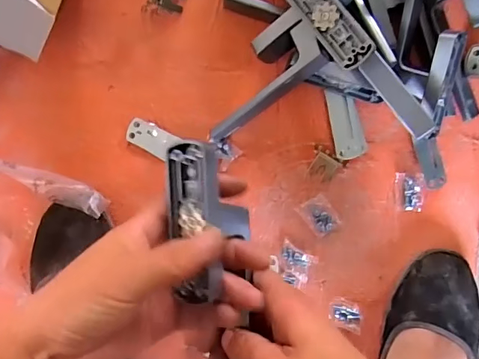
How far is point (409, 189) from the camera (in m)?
0.433
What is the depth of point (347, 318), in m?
0.453
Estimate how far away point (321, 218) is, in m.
0.437
